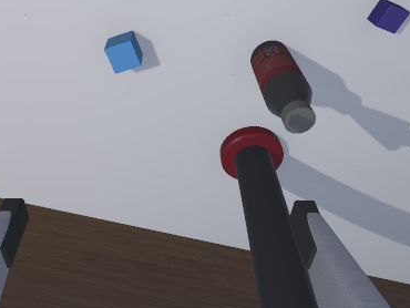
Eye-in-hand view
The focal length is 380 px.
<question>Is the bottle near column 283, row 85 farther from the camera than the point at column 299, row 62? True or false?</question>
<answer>False</answer>
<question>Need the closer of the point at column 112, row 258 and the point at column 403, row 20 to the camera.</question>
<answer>point at column 403, row 20</answer>
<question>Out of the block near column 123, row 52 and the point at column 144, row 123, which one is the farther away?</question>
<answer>point at column 144, row 123</answer>
